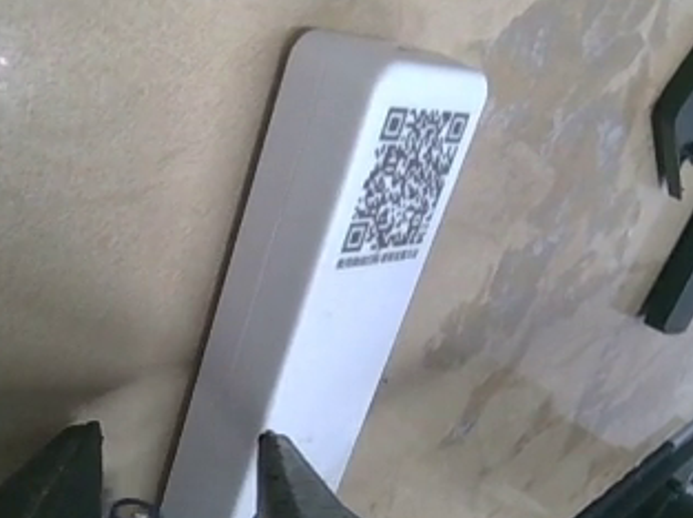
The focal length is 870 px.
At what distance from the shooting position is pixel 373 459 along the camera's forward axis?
0.817 feet

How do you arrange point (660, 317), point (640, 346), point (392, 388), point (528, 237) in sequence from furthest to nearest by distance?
1. point (640, 346)
2. point (660, 317)
3. point (528, 237)
4. point (392, 388)

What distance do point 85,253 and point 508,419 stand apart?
0.23 m

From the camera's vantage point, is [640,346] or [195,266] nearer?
[195,266]

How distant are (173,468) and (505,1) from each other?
12.0cm

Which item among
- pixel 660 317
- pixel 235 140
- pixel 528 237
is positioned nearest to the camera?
pixel 235 140

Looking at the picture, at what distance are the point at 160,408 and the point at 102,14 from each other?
7.8 centimetres

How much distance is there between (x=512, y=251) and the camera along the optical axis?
255 millimetres

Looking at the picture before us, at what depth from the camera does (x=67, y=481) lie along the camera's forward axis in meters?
0.11

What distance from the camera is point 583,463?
0.46 metres

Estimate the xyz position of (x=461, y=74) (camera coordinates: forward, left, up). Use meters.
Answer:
(0.150, -0.019, 0.031)

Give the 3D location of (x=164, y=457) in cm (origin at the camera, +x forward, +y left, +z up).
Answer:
(17.0, 3.7, -4.0)

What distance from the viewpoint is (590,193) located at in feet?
0.92

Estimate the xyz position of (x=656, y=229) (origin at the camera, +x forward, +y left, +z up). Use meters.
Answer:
(0.354, -0.118, 0.011)

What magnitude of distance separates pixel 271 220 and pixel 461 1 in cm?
6.6

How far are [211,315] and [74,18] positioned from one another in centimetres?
6.6

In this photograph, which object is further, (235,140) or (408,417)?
(408,417)

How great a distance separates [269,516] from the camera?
0.350 ft

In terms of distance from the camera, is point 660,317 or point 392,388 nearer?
point 392,388

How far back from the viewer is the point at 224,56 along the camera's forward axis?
5.30 inches

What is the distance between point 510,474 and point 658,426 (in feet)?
0.77

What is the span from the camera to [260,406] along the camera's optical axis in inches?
5.97

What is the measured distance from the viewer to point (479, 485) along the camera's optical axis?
0.34 meters
